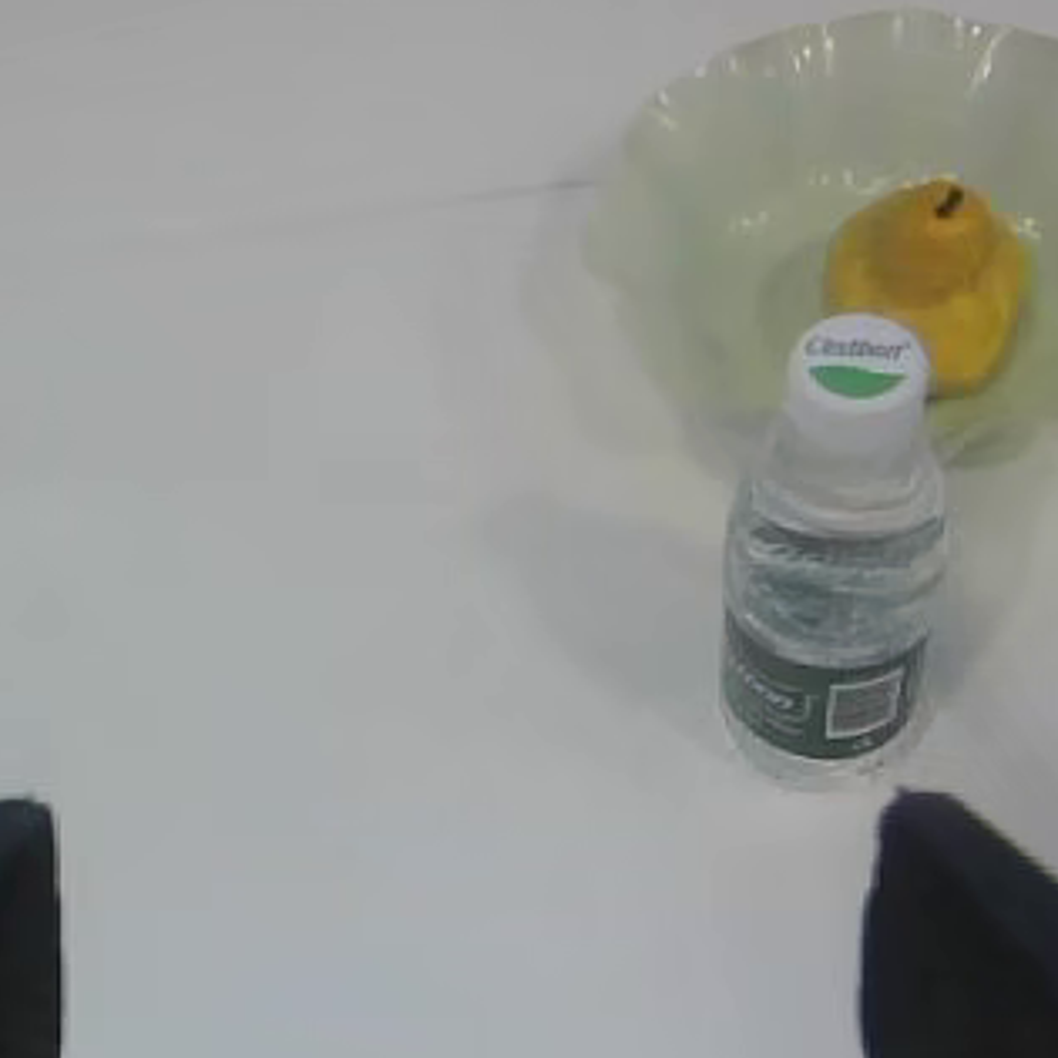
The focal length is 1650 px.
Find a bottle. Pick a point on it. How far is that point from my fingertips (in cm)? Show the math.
Where the fingertips would meet: at (458, 917), depth ~ 12.0 cm
Bottle: at (841, 535), depth ~ 41.2 cm
Forward = object depth - fingertip depth = 41.2 - 12.0 = 29.2 cm
Right of the fingertips ~ 10.1 cm
Down from the fingertips ~ -1.8 cm
Distance = sqrt(forward**2 + right**2 + down**2) = sqrt(29.2**2 + 10.1**2 + (-1.8)**2) = 30.9 cm
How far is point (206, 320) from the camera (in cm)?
67.2
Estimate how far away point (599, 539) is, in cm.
58.2
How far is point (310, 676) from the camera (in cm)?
56.5
